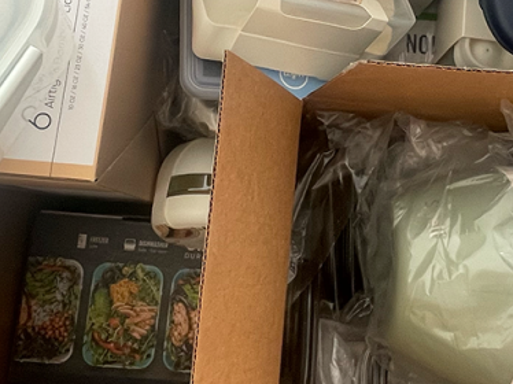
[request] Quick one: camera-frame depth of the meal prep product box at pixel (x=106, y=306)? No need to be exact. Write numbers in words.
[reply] thirty-four inches
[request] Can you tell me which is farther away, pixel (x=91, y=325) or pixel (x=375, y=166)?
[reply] pixel (x=91, y=325)
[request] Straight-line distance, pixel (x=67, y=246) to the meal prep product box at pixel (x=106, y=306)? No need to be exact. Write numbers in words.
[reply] three inches
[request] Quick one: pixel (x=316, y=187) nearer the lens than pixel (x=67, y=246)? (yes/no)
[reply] yes
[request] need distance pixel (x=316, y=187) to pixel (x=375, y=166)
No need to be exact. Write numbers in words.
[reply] two inches
